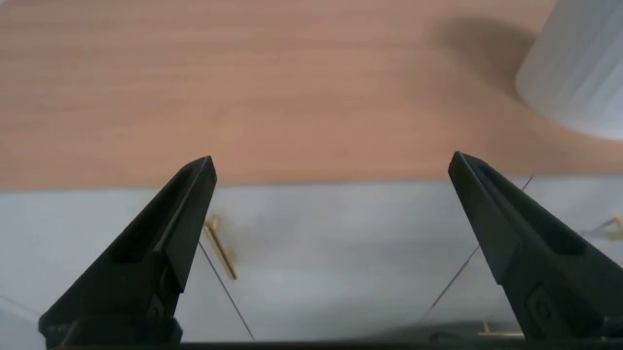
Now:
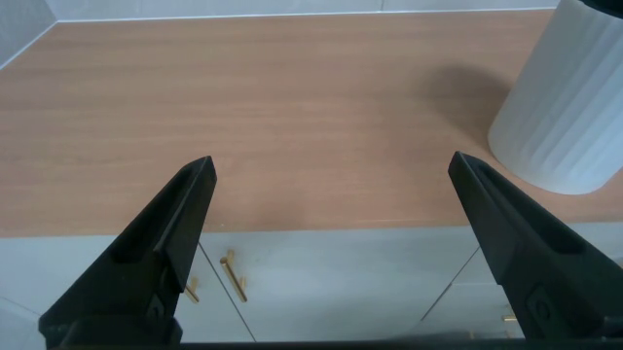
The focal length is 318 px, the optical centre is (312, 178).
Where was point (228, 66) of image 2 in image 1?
[222, 18]
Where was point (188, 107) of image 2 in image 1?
[175, 55]
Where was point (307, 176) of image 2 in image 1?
[305, 122]
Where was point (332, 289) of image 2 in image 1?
[334, 265]
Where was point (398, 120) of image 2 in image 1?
[411, 67]
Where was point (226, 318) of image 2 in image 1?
[219, 301]
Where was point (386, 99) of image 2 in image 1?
[397, 48]
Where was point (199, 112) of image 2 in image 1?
[186, 60]
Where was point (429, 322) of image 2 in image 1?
[439, 311]
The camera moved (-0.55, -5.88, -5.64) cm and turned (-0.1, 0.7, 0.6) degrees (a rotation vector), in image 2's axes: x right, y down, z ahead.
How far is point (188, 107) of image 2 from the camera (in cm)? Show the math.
Same point in image 1: (175, 55)
Lens distortion: small
Corrected for the turn = (175, 55) rotated by (0.1, -0.7, -0.6) degrees = (169, 55)
Parallax in y = 55 - 107 = -52 px
Pixels from centre = 55 - 178 = -123 px
Depth = (focal length * move down - pixels from centre * move ahead) / parallax = (318 * (-5.88) - (-123) * (-5.64)) / (-52) = (-1869.84 - 693.72) / (-52) = -2563.56 / (-52) = 49.3 cm
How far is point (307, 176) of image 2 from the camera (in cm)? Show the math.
Same point in image 1: (305, 122)
Lens distortion: small
Corrected for the turn = (305, 122) rotated by (0.1, -0.7, -0.6) degrees = (301, 122)
Parallax in y = 122 - 176 = -54 px
Pixels from centre = 122 - 178 = -56 px
Depth = (focal length * move down - pixels from centre * move ahead) / parallax = (318 * (-5.88) - (-56) * (-5.64)) / (-54) = (-1869.84 - 315.84) / (-54) = -2185.68 / (-54) = 40.5 cm
